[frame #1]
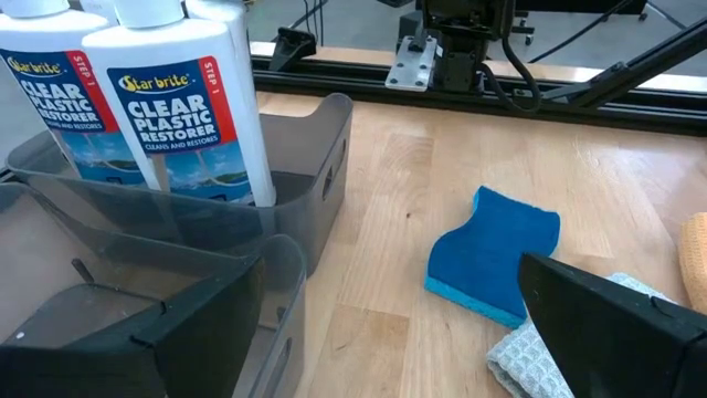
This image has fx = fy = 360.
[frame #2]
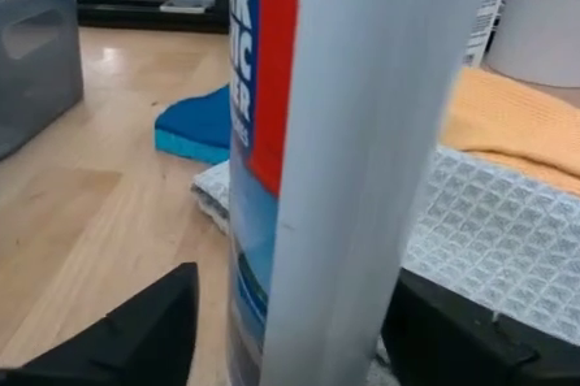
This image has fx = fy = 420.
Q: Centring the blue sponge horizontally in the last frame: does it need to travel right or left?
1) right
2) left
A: 1
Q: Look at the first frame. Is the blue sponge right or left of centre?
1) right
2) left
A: 1
